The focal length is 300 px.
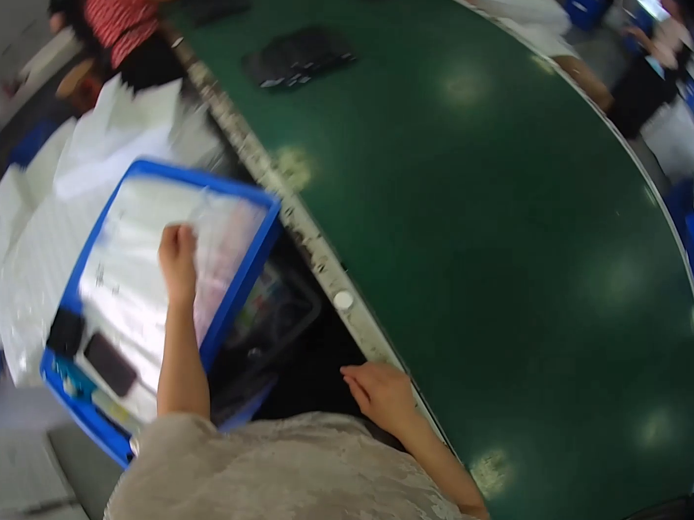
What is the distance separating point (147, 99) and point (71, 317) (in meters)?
0.664

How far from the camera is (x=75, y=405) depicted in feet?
1.255

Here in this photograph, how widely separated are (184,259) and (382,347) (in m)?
0.327

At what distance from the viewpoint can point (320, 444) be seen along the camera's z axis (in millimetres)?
298

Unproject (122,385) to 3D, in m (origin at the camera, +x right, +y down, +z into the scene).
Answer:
(-0.438, 0.255, 0.441)

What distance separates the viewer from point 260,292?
0.688 metres

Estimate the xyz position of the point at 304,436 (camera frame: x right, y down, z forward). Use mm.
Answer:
(-44, 210, 312)

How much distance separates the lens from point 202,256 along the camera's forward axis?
1.387 ft

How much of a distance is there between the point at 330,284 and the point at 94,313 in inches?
20.10

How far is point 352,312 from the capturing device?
1.535ft

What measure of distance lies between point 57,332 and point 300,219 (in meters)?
0.614

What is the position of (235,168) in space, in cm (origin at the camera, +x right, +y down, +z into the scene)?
(-29.0, -24.7, 73.8)

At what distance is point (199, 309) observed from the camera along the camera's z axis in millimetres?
422

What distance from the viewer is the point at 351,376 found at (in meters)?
0.413

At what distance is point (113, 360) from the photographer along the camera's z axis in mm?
453

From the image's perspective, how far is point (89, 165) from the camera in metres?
0.547

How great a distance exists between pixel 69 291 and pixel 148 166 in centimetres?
34.7
